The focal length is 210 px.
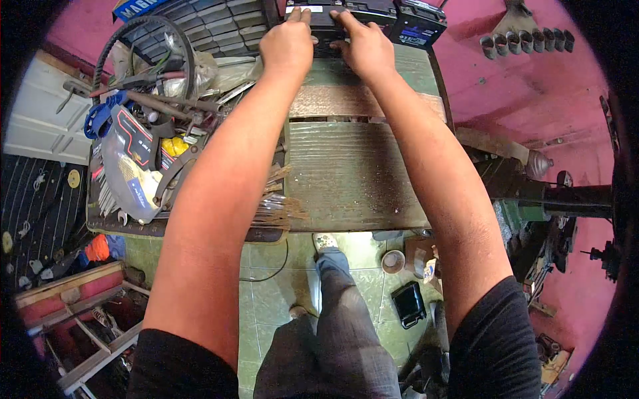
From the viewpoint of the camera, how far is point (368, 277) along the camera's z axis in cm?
113.6

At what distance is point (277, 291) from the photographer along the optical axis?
3.686 ft

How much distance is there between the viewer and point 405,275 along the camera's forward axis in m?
1.11

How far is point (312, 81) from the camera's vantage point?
35.9 cm

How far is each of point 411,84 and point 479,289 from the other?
41.1 cm

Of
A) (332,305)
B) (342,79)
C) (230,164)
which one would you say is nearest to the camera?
(230,164)

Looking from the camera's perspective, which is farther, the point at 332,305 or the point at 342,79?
the point at 332,305

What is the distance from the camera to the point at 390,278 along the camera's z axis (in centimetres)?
112.5

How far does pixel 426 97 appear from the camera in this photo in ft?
1.20

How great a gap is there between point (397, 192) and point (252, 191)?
270 millimetres

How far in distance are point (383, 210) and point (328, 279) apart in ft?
1.93

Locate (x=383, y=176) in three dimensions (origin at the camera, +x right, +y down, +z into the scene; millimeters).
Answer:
(130, -45, 368)

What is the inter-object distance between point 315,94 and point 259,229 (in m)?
0.27

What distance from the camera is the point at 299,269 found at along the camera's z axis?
1125mm

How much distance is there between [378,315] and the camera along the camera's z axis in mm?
1118

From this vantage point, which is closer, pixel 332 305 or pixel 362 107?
pixel 362 107

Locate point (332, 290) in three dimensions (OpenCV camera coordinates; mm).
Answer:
(73, 345, 730)

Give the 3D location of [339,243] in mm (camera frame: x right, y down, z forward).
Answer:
(144, 239, 1127)

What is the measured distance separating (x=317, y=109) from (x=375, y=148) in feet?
0.43

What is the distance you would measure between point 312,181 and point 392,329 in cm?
128.7

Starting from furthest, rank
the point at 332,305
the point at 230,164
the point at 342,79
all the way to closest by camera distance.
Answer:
the point at 332,305
the point at 342,79
the point at 230,164

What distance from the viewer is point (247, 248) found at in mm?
1102
